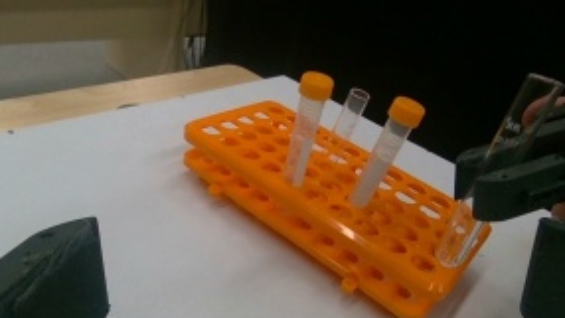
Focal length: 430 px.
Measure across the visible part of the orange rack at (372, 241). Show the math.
Real size ~ 24.1 cm
Opposite edges: (186, 126), (458, 278)
Size in pixels = sqrt((458 - 186)**2 + (278 - 126)**2) = 312 px
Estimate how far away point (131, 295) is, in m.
0.274
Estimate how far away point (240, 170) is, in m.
0.337
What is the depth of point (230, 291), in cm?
29.5
